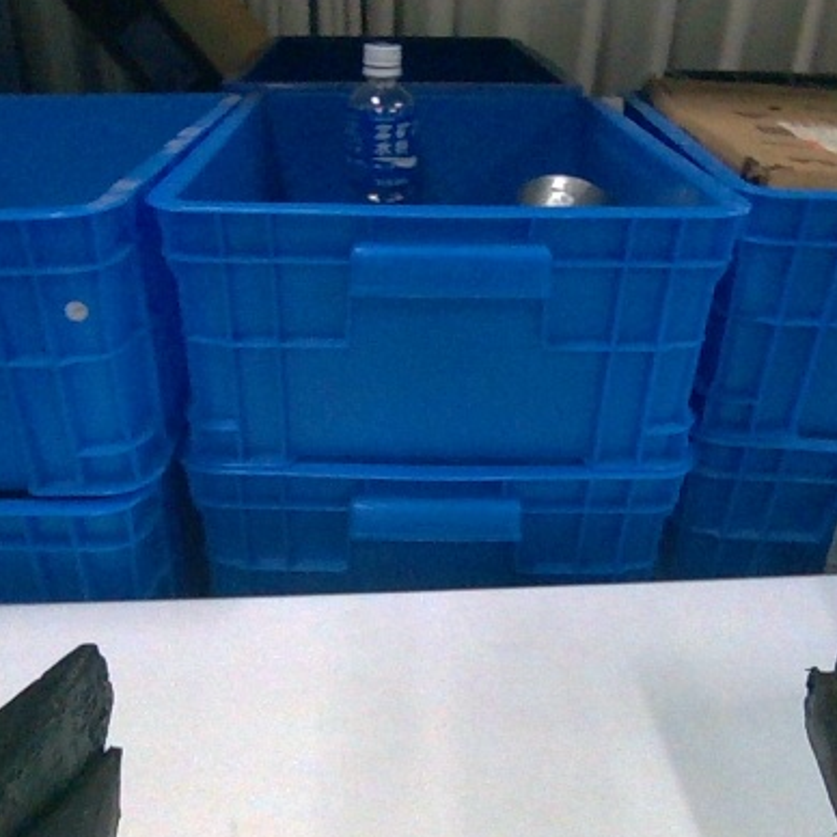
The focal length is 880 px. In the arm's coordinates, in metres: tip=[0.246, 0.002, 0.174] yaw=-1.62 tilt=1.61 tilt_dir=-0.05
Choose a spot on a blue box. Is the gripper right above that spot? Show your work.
Blue box: at (456, 328)
Spot straight below the gripper: below the image
Error right in the image ~ 0.027 m
Error up in the image ~ 0.377 m
Image right, in the arm's axes = (cos(yaw), sin(yaw)) = (cos(-1.62), sin(-1.62)) = (-0.049, -0.999)
Image up, in the arm's axes = (-sin(yaw), cos(yaw)) = (0.999, -0.049)
Move = error right * image right + error up * image up = 0.027 * (-0.049, -0.999) + 0.377 * (0.999, -0.049) = (0.375, -0.045) m
Target = tip + move = (0.246, 0.002) + (0.375, -0.045) = (0.621, -0.043) m
Distance to move = sqrt(0.375**2 + (-0.045)**2) = 0.378 m
Lined up (within 0.02 m)? 0.378 >= 0.02, so no
